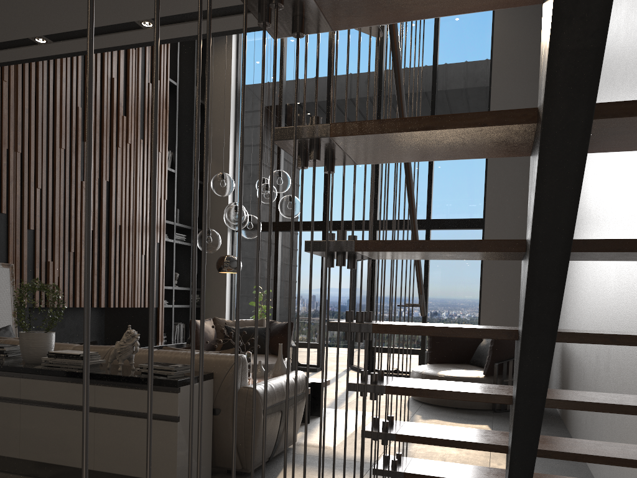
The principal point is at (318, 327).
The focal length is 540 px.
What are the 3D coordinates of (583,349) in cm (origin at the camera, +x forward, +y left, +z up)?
(457, -223, -18)

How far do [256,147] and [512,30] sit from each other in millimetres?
4380

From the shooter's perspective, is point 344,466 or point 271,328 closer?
point 344,466

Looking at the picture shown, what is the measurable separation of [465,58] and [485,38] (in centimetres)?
38

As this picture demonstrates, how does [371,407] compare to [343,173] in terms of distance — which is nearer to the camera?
[343,173]

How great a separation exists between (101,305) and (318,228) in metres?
3.79

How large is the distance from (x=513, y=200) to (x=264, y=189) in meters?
4.53

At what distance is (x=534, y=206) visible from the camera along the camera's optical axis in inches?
39.8

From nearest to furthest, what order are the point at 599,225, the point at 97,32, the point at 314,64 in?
the point at 97,32, the point at 599,225, the point at 314,64

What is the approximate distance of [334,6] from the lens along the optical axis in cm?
106

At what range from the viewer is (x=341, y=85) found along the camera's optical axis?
9017 mm

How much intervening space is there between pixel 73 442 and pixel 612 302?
3.49m

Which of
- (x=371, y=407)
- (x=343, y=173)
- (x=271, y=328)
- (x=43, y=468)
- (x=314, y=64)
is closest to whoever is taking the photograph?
(x=343, y=173)

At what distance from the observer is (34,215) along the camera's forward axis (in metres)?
5.90

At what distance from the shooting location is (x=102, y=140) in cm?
681

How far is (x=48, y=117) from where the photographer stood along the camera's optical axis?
237 inches

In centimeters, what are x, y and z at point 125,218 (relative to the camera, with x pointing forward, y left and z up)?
(730, 259, 147)

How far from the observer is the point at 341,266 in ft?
4.85

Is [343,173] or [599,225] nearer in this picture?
[343,173]

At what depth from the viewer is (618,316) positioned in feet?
10.8

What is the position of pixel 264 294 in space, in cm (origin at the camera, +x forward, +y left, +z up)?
(959, 96, 58)

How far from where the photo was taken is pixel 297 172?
30.5ft

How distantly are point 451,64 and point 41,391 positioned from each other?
7.75 meters
